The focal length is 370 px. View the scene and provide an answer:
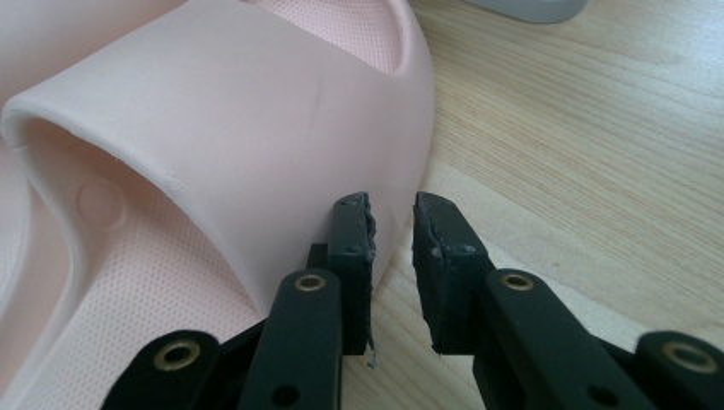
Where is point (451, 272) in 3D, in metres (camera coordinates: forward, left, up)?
(0.075, -0.018, -0.014)

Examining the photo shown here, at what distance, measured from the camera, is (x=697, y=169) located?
0.450ft

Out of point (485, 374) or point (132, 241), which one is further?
point (132, 241)

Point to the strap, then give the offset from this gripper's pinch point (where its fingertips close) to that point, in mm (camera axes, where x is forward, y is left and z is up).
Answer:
(256, 146), offset (-20, 35, 21)

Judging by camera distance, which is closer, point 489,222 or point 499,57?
point 489,222

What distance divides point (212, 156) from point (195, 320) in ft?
0.240

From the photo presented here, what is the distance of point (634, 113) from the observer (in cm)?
14.9

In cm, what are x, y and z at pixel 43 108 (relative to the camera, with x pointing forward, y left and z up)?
(8.0, 6.9, 2.1)

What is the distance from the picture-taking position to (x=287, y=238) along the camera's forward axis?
9.5 cm

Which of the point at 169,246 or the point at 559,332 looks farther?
the point at 169,246

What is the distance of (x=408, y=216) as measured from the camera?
0.455ft

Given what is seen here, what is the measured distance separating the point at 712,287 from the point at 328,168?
13.2cm

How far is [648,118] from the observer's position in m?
0.147

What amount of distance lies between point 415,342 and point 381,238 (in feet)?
0.130

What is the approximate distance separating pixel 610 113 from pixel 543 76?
31 millimetres

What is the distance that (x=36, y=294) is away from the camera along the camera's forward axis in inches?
6.17

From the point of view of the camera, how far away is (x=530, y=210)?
0.461 feet

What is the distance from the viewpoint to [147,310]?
0.143 meters
